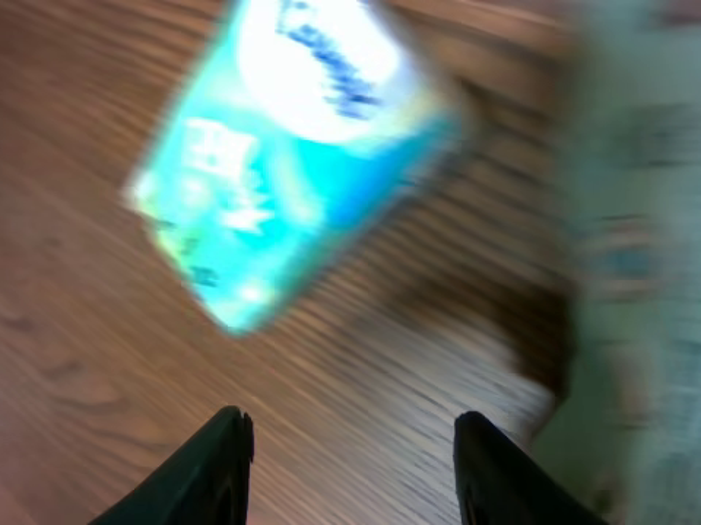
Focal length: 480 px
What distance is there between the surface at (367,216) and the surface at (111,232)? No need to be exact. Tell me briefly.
Straight line: 12 cm.

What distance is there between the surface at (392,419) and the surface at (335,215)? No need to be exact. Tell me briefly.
Straight line: 6 cm.

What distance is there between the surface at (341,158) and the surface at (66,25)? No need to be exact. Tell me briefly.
Straight line: 14 cm.

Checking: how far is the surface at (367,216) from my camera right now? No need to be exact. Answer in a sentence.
The camera is 10 cm from the surface at (367,216).

